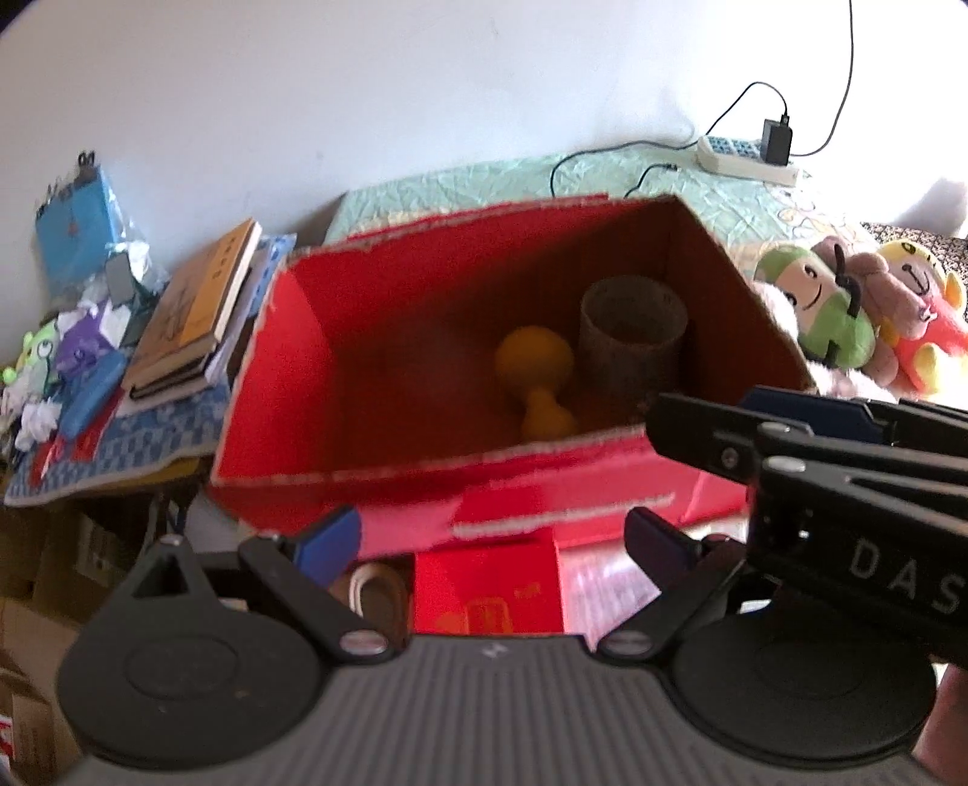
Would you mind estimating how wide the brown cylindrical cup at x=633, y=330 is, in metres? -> 0.072 metres.
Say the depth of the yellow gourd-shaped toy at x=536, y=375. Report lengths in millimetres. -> 308 millimetres.
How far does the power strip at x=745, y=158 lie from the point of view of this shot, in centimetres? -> 52.7 centimetres.
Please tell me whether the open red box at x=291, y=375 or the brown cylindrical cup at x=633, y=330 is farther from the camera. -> The brown cylindrical cup.
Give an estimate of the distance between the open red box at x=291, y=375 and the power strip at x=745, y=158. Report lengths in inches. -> 26.1 inches.
